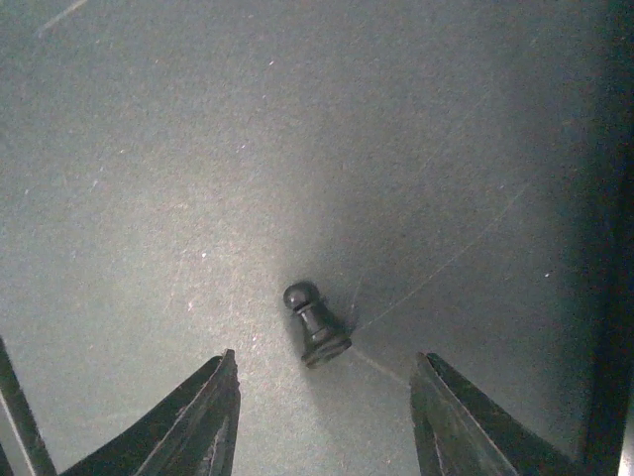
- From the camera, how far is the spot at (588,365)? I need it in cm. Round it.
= 11
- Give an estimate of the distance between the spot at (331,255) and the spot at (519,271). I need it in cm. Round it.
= 5
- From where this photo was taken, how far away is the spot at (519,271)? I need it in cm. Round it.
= 11
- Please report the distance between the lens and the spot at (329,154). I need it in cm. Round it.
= 11
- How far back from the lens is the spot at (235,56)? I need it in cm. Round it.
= 11
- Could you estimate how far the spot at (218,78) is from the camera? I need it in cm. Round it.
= 12
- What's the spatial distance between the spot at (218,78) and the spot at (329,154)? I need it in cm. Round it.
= 4
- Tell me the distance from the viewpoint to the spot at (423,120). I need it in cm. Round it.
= 11
